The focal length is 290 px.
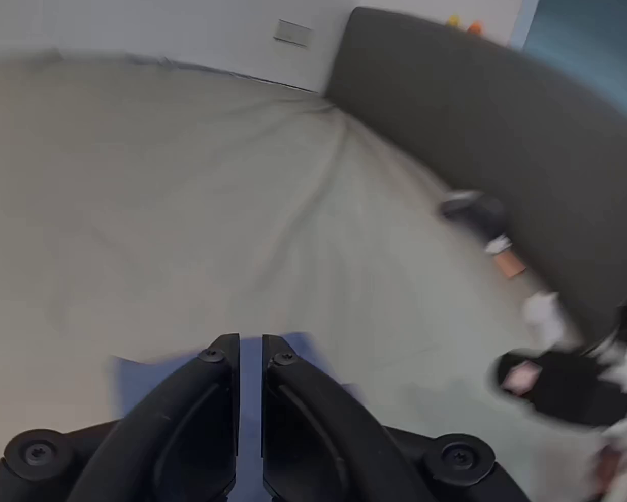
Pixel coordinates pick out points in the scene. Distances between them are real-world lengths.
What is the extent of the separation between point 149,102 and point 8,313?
0.656 meters

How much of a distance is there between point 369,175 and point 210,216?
43.4 cm

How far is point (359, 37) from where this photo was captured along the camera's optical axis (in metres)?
1.049

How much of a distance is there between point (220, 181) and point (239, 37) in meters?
0.951

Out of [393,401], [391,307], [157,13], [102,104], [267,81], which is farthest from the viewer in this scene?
[267,81]

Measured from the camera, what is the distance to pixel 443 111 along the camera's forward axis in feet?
2.614

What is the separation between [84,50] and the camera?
27.39 inches

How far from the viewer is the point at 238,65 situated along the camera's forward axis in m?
1.066

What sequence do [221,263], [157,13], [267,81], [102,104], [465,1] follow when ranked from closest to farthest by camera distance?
[221,263] → [102,104] → [465,1] → [157,13] → [267,81]

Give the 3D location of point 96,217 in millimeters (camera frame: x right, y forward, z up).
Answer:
(-285, 306, 37)

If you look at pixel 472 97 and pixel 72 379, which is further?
pixel 472 97

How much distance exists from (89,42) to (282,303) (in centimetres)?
125.5

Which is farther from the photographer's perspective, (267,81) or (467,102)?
(267,81)

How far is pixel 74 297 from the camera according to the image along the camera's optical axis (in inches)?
8.96

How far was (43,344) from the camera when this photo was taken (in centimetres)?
18.2

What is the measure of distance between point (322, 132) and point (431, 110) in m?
0.384

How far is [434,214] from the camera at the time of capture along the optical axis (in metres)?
0.650

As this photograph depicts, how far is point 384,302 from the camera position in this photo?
1.274 ft

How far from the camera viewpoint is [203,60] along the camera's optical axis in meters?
0.981

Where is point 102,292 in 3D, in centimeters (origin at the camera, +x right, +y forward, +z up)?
(-21.8, 24.8, -5.1)

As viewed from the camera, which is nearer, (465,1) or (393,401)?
(393,401)

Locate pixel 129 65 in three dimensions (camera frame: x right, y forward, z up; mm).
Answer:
(-705, 815, 730)

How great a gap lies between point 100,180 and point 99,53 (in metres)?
0.936
